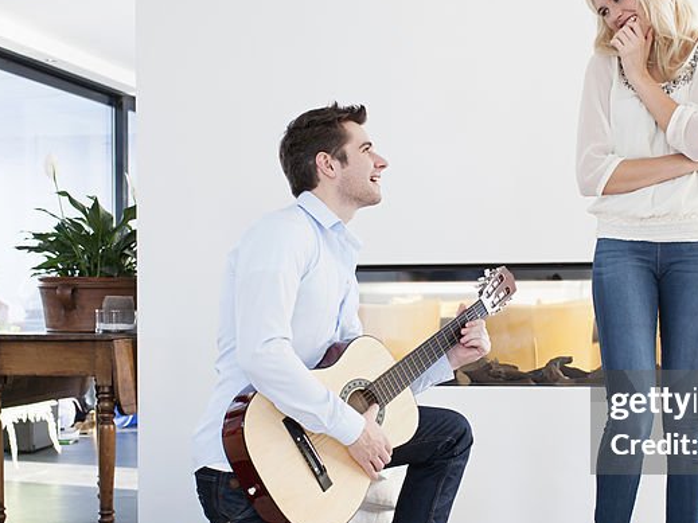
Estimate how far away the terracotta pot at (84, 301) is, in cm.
367.8
